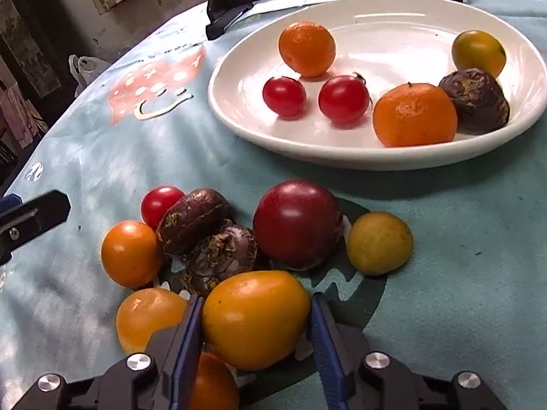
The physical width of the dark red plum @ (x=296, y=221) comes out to 4 centimeters.
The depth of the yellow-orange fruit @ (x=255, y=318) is 10 centimeters.
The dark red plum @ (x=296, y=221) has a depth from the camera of 12 centimeters.
